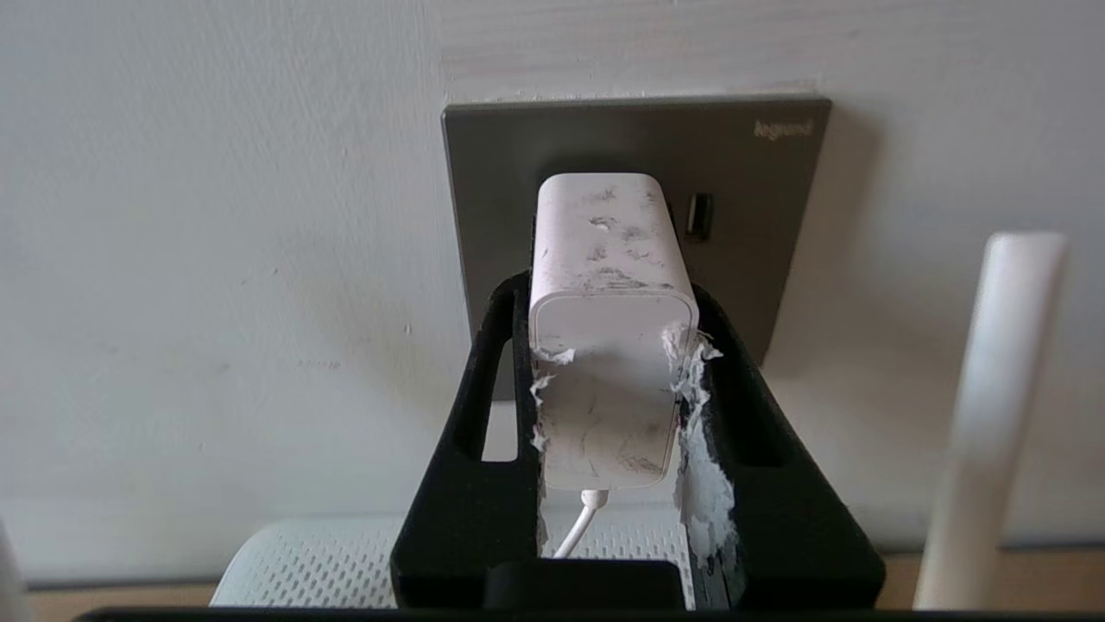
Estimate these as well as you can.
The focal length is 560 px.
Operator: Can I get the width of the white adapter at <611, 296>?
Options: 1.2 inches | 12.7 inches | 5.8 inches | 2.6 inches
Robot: 1.2 inches
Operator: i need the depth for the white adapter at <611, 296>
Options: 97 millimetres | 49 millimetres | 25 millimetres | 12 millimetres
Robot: 97 millimetres
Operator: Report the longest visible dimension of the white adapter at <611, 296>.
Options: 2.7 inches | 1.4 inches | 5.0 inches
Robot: 2.7 inches
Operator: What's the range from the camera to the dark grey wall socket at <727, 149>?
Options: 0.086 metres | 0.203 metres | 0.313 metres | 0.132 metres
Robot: 0.132 metres
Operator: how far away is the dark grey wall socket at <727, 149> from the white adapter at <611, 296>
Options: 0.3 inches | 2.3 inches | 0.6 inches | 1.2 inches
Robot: 2.3 inches
